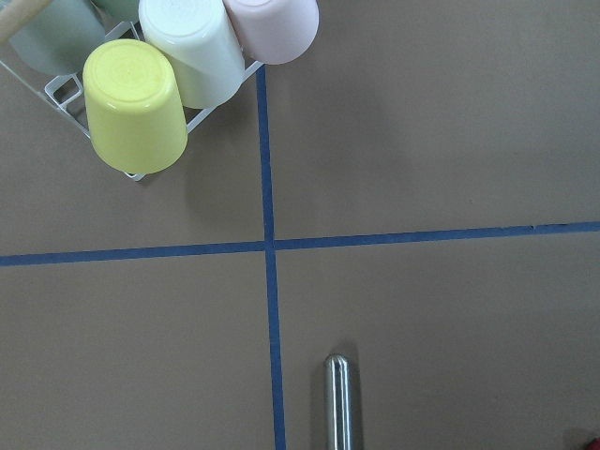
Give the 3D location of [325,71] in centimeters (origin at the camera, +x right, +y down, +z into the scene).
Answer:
(2.6, -16.3, 45.5)

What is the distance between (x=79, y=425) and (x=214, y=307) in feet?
0.529

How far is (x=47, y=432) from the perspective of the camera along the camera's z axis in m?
0.397

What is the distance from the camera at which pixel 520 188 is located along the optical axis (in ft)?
1.454

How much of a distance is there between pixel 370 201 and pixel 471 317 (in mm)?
149

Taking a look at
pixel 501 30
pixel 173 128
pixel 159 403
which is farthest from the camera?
pixel 501 30

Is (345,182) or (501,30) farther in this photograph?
(501,30)

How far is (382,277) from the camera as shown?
16.79 inches

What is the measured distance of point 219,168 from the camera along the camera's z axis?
0.437 metres

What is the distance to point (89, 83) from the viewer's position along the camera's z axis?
28.0cm

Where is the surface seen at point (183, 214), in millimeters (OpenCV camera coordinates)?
(-115, -13, 430)

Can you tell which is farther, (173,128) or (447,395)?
(447,395)

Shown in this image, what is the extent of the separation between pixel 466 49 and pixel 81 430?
53.7 centimetres

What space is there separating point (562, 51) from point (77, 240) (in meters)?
0.540

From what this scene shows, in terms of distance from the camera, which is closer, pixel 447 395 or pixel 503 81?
pixel 447 395

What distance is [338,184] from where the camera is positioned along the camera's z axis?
1.439 feet

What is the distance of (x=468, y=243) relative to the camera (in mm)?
434

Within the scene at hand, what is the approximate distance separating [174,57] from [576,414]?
472 mm

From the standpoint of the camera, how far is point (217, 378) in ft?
1.340

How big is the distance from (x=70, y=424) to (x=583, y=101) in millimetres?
602

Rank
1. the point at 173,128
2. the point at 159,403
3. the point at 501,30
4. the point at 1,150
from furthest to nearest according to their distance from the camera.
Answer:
1. the point at 501,30
2. the point at 1,150
3. the point at 159,403
4. the point at 173,128

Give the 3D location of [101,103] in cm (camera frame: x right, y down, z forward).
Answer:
(-12.9, -8.0, 28.2)

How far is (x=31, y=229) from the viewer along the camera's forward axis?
423mm
